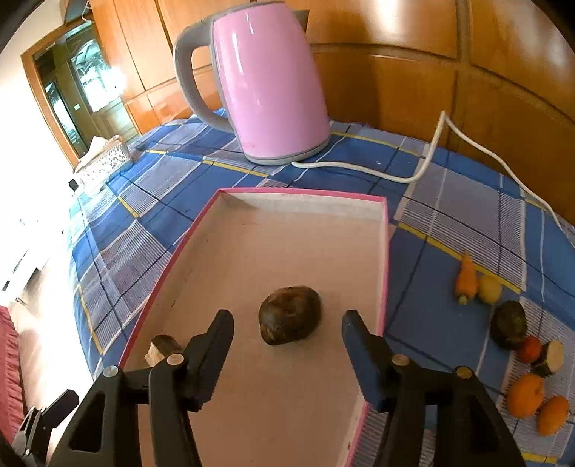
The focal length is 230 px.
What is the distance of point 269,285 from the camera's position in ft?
0.633

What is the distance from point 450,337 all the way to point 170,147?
2.076 feet

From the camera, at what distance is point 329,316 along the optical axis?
165 millimetres

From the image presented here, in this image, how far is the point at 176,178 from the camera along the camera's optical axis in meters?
0.374

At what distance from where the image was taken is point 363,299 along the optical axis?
0.167m

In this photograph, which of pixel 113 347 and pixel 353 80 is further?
pixel 353 80

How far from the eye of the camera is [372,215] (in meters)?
0.211

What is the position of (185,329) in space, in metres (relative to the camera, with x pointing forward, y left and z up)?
(0.177, 0.090, -0.082)

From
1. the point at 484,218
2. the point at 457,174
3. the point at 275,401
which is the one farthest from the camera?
the point at 457,174

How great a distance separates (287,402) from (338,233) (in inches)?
5.98

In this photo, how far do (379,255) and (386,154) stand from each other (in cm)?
18.3

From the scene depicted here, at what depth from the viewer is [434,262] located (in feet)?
0.597

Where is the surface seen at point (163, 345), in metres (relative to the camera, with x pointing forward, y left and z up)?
(0.139, 0.093, -0.081)

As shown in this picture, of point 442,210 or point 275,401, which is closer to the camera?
point 275,401

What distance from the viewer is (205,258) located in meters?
0.226

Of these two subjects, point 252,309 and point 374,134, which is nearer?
point 252,309

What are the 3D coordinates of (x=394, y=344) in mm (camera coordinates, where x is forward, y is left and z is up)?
(145, -80, -81)

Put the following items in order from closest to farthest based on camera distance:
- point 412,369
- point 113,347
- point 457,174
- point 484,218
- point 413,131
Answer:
1. point 412,369
2. point 113,347
3. point 484,218
4. point 457,174
5. point 413,131

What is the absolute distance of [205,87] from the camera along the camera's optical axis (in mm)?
571

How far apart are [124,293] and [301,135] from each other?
29.9cm

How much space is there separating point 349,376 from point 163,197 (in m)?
0.362

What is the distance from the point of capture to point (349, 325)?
9.6cm

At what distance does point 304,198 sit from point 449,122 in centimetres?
23.1
